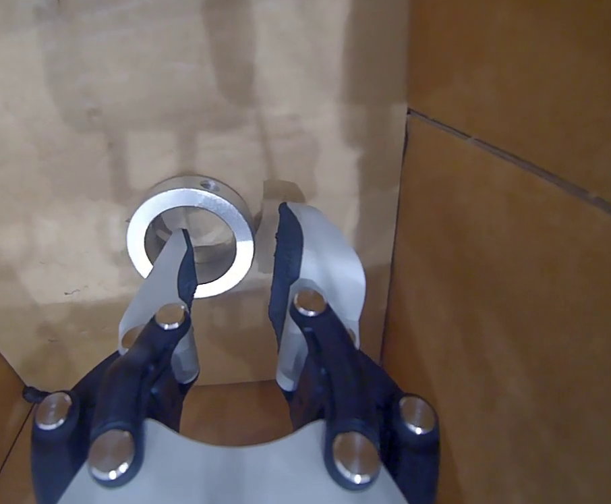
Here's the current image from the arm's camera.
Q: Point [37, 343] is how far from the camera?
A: Approximately 15 centimetres.
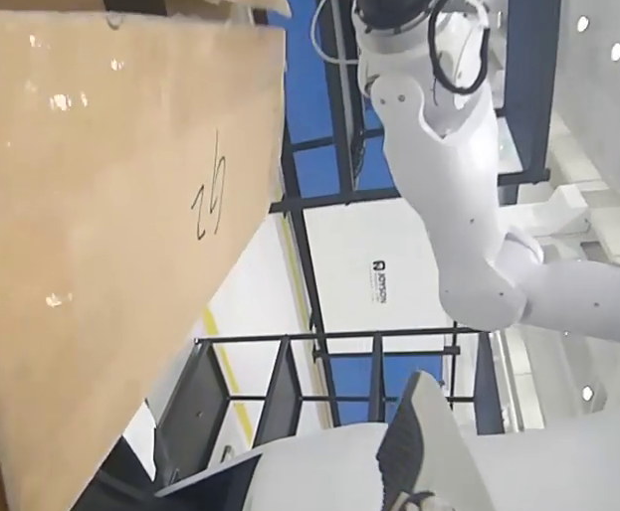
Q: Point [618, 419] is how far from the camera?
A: Approximately 48 centimetres.
